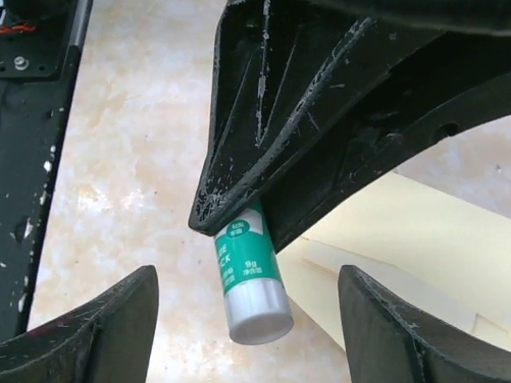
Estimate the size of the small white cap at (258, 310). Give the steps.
Real span: about 1.8 cm
Edges: (226, 316), (289, 306)
Span in the image = sqrt((289 - 226)^2 + (316 - 306)^2) = 64 px
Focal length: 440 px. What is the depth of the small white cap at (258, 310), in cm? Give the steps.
Distance from the camera = focal length * real span / span in the image = 440 * 1.8 / 64 = 12.4 cm
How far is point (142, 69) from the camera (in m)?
0.445
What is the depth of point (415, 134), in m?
0.139
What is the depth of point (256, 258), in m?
0.136
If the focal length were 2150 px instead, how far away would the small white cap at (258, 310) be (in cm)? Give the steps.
Distance from the camera = focal length * real span / span in the image = 2150 * 1.8 / 64 = 60.5 cm
